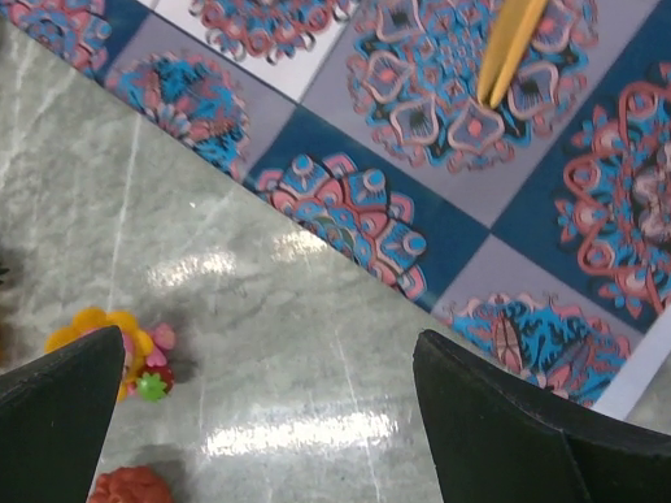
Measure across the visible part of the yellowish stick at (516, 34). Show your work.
Actual size ≈ 1.8 cm
Edges: (494, 24), (530, 41)
Size in pixels = √((530 - 494)² + (41 - 24)²) = 40 px
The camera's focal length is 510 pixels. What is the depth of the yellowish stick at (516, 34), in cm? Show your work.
Depth = focal length · actual size / size in pixels = 510 · 1.8 / 40 = 22.9 cm
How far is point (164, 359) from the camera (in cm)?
28.5
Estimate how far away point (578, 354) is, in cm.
20.8
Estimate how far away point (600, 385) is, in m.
0.20
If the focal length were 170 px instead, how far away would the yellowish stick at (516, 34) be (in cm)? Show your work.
Depth = focal length · actual size / size in pixels = 170 · 1.8 / 40 = 7.7 cm
